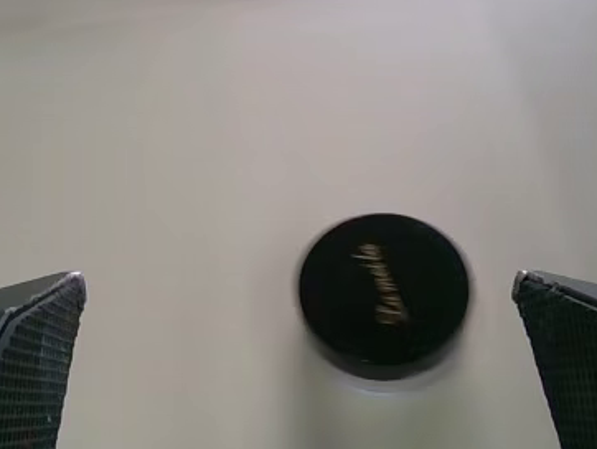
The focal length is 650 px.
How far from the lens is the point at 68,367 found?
91 millimetres

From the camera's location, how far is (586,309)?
0.084 metres

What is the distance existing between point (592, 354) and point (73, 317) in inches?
2.78

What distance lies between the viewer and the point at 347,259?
199 mm

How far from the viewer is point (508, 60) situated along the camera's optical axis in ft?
0.900

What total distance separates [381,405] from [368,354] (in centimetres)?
2.5

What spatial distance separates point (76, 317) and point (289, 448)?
0.369 feet

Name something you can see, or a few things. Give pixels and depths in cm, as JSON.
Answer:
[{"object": "black compact", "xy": [383, 296], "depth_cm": 19.1}]

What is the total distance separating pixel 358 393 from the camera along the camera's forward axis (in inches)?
7.89

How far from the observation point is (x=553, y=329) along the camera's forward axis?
0.093 m

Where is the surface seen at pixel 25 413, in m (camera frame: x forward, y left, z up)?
(0.072, 0.031, -0.022)

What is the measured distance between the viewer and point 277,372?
0.207m

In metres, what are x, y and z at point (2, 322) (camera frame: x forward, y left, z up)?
(0.071, 0.033, -0.011)

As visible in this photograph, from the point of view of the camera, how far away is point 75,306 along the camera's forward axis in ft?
0.314

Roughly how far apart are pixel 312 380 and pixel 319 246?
0.137 ft
